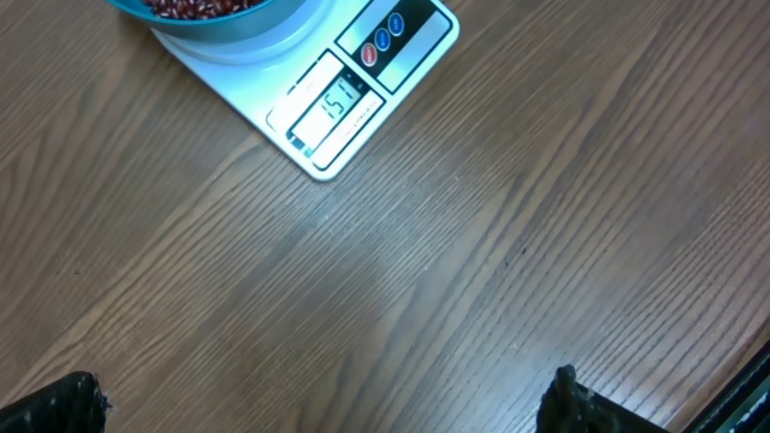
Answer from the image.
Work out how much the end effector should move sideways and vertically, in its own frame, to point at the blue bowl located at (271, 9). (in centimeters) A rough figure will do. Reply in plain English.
The alignment correction needed for the blue bowl located at (271, 9) in the gripper's frame is 3 cm to the left and 7 cm up.
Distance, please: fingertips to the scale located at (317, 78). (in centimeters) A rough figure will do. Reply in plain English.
The Euclidean distance from the gripper fingertips to the scale located at (317, 78) is 27 cm.
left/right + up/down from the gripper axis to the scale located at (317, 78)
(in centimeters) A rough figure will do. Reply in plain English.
In gripper coordinates, pointing the fingers straight at the scale located at (317, 78) calls for a shift of 1 cm to the left and 3 cm up.
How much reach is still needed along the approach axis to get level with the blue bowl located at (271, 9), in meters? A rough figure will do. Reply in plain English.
The forward distance from the fingertips along the approach axis to the blue bowl located at (271, 9) is 0.22 m.
